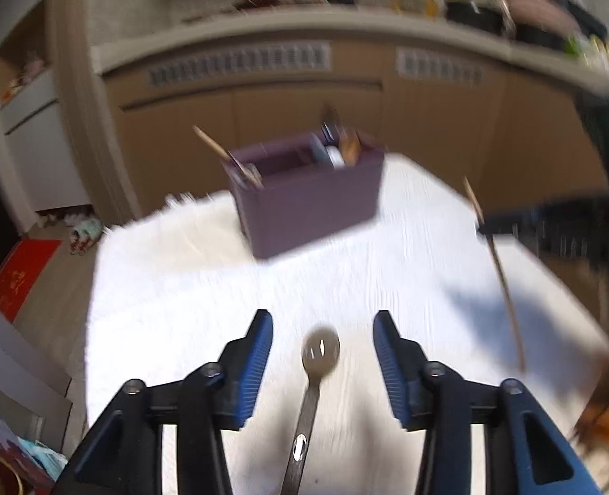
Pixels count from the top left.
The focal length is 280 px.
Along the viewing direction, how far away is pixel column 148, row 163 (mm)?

893 millimetres

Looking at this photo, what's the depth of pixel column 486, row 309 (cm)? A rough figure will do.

25 centimetres

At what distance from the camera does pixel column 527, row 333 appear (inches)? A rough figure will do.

9 inches

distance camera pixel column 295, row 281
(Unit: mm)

302 millimetres

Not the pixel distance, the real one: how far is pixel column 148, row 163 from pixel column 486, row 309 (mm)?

1093 millimetres

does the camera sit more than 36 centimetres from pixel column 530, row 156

yep

